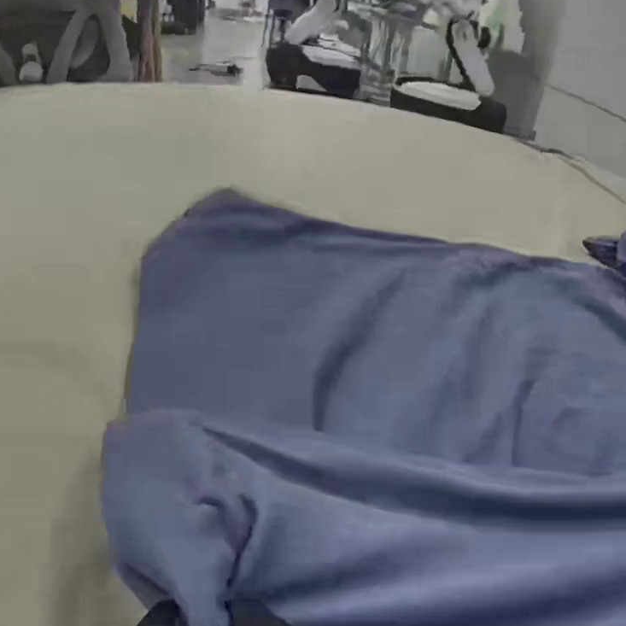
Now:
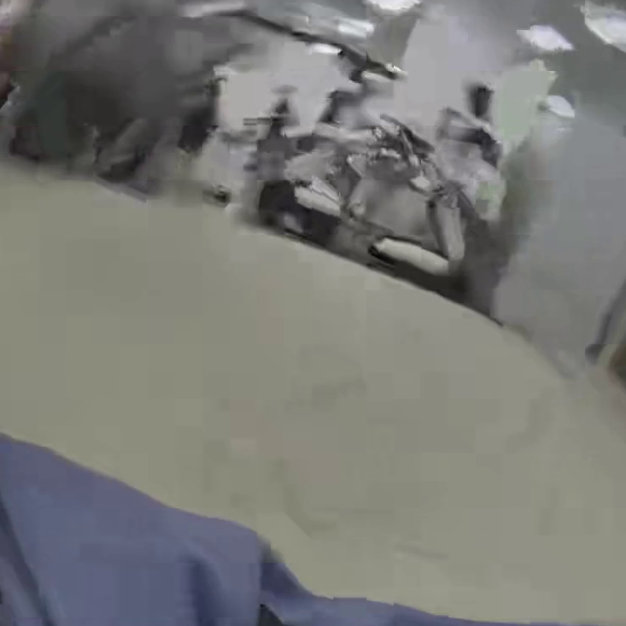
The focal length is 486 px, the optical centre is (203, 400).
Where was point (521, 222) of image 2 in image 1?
[545, 45]
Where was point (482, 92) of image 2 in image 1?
out of view
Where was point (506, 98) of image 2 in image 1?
out of view
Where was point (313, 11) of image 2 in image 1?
out of view
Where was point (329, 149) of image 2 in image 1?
[328, 3]
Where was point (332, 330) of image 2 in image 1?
[337, 168]
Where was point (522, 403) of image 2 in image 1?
[557, 216]
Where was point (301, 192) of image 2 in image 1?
[310, 51]
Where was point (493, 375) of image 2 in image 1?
[523, 191]
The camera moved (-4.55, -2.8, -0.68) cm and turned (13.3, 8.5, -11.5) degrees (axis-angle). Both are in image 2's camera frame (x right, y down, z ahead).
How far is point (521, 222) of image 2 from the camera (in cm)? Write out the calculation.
Match in image 1: (545, 45)
Lens distortion: too large to triangulate
Depth ~ 271.7 cm
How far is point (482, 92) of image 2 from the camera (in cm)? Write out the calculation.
Match in image 1: out of view, so can't triangulate
Depth ~ 231.0 cm
